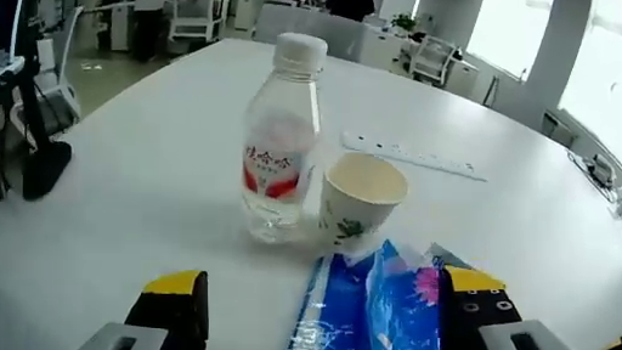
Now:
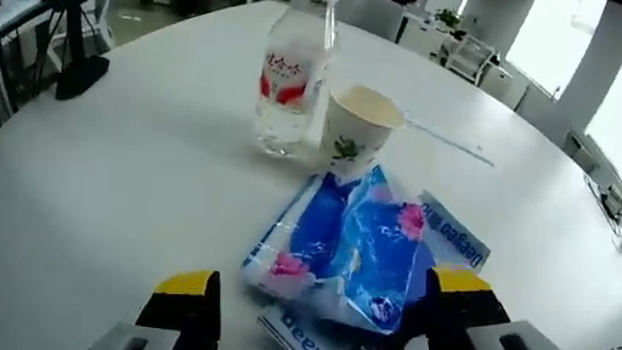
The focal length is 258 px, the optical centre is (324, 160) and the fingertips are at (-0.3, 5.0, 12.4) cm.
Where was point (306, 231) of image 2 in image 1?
[330, 323]
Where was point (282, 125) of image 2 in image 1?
[276, 216]
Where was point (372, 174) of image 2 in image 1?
[383, 250]
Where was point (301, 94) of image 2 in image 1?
[294, 186]
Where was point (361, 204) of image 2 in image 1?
[379, 288]
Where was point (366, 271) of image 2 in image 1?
out of view
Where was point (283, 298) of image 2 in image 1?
out of view
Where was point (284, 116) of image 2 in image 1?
[277, 206]
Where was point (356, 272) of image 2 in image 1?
out of view
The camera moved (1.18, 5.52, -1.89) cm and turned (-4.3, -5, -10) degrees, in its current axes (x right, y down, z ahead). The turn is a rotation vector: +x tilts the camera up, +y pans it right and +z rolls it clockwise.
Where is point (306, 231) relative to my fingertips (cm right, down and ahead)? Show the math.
Same point in image 1: (330, 323)
Lens distortion: too large to triangulate
Depth by eye: about 18.6 cm
Right of the camera: about -1.3 cm
Down from the camera: about 5.3 cm
Offset = (right, down, depth) - fingertips = (-1.3, 5.3, 18.6) - (-0.3, 5.0, 12.4) = (-1.0, 0.3, 6.2) cm
Would the fingertips close on that exact spot? no
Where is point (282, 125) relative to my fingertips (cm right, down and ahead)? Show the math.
Same point in image 1: (276, 216)
Lens distortion: small
Without the rotation = (276, 216) rotated by (4.3, 5, 10) degrees = (292, 189)
Disparity in y = 189 - 125 = 64 px
Pixels from centre = 189 - 160 = 29 px
Depth = (focal length * move down - pixels from centre * move ahead) / disparity = (258 * 5.52 - 29 * (-1.89)) / 64 = (1424.16 - (-54.81)) / 64 = 1478.97 / 64 = 23.1 cm
Right of the camera = (x - centre x) * depth / focal length = (282 - 324) * 23.1 / 258 = -3.8 cm
Down from the camera = (y - centre y) * depth / focal length = (125 - 160) * 23.1 / 258 = -3.1 cm
Offset = (right, down, depth) - fingertips = (-3.8, -3.1, 23.1) - (-0.3, 5.0, 12.4) = (-3.5, -8.1, 10.7) cm
Would the fingertips close on that exact spot? no
